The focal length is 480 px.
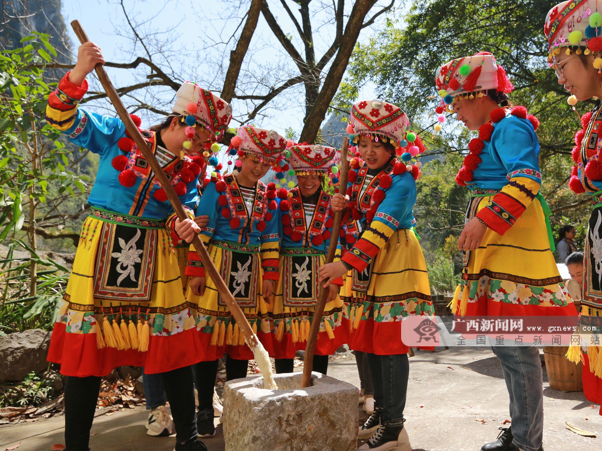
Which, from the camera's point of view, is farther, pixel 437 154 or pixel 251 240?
pixel 437 154

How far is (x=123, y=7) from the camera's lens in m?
5.99

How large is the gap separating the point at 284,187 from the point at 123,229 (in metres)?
1.56

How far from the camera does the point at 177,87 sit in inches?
243

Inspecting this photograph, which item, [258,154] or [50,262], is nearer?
[258,154]

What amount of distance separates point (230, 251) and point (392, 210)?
110 centimetres

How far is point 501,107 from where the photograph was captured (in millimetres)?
2416

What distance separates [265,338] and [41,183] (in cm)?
221

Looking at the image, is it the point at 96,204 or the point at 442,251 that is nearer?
the point at 96,204

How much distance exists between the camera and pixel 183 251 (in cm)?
313

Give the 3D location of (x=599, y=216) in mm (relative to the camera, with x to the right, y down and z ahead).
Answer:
(1112, -32, 1800)

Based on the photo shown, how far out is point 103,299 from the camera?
2211mm

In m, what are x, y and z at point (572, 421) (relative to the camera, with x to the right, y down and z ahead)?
(1.65, 1.19, 2.93)

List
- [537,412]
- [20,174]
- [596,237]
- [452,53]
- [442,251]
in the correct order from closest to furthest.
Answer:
1. [596,237]
2. [537,412]
3. [20,174]
4. [452,53]
5. [442,251]

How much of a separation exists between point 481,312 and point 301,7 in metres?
6.93

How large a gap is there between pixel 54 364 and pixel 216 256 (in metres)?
1.84

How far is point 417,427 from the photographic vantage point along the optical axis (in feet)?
9.73

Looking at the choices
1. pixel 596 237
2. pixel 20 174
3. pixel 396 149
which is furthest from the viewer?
pixel 20 174

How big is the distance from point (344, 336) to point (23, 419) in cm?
231

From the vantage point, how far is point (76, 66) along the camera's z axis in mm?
2126

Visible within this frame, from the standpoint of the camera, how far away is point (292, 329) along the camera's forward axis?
10.3ft

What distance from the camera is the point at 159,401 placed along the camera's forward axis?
2.99 metres

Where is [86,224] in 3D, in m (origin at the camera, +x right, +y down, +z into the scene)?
(-1.02, 0.00, 2.26)
